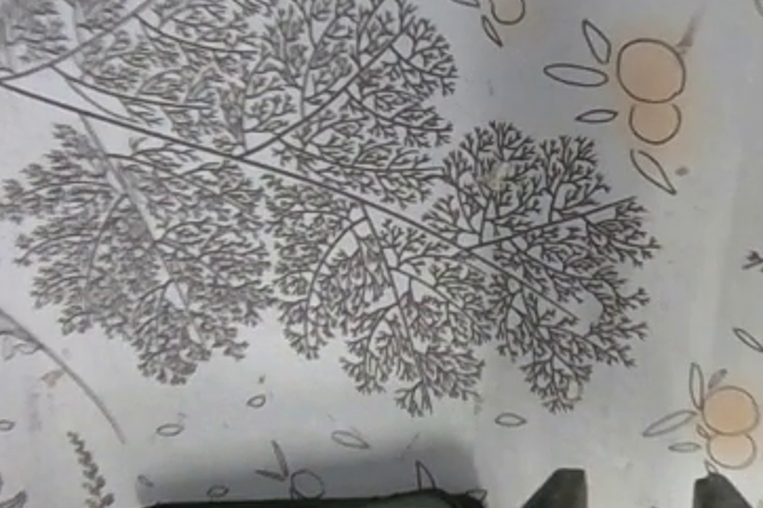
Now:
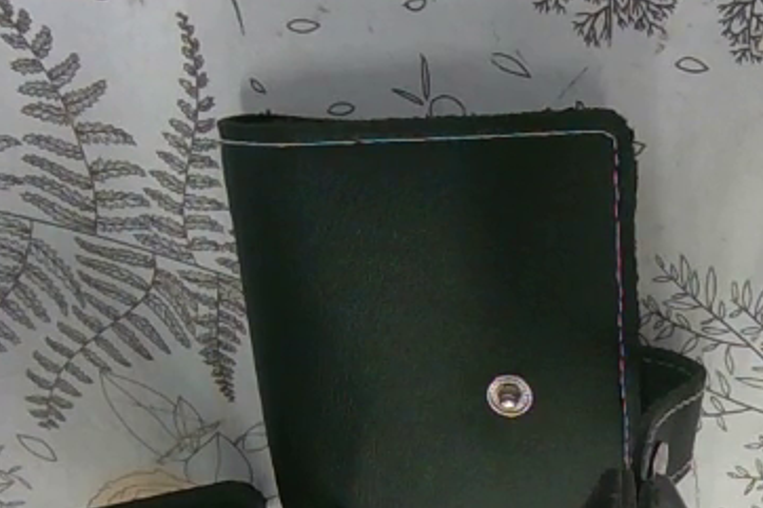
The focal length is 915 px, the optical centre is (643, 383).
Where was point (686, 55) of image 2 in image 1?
[502, 412]
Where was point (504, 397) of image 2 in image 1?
out of view
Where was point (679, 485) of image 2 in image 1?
out of view
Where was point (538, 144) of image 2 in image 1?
out of view
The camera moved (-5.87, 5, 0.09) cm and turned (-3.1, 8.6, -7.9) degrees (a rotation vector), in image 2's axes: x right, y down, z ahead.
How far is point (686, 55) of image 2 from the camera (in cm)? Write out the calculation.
Match in image 1: (502, 412)
Lens distortion: small
With the camera's turn undone = (502, 412) rotated by (3.1, -8.6, 7.9) degrees = (358, 333)
Parallax in x = 358 - 686 = -328 px
Pixels from centre = 358 - 643 = -285 px
Depth = (focal length * move right - pixels from centre * move ahead) / parallax = (915 * (-5.87) - (-285) * 0.09) / (-328) = (-5371.05 - (-25.65)) / (-328) = -5345.4 / (-328) = 16.3 cm
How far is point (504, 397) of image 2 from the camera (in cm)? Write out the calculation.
Match in image 1: out of view, so can't triangulate
Depth by eye: about 17.7 cm
